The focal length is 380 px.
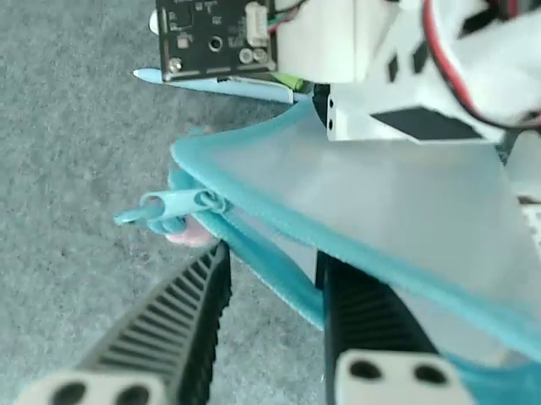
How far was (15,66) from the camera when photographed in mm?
346

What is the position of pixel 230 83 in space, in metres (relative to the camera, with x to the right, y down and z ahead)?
(-0.030, -0.092, 0.294)

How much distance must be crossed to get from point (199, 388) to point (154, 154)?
0.823 feet

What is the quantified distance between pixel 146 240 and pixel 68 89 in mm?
150

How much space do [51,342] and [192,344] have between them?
0.990 ft

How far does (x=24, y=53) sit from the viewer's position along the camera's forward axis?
344 mm

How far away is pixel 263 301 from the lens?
0.28 metres

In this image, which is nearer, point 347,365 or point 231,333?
point 347,365

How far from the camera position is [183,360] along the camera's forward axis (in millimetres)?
80

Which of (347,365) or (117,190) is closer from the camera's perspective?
(347,365)

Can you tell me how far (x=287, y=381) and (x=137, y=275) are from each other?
0.14 metres

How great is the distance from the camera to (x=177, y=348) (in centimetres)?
8.4

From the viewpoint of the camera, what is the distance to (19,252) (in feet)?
1.11

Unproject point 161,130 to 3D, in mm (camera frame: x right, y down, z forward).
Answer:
(-88, -60, 310)

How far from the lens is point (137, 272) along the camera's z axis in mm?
308

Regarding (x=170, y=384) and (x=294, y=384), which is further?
(x=294, y=384)

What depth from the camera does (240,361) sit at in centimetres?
28.6

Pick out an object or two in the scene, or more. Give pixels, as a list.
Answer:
- pouch (363, 194)
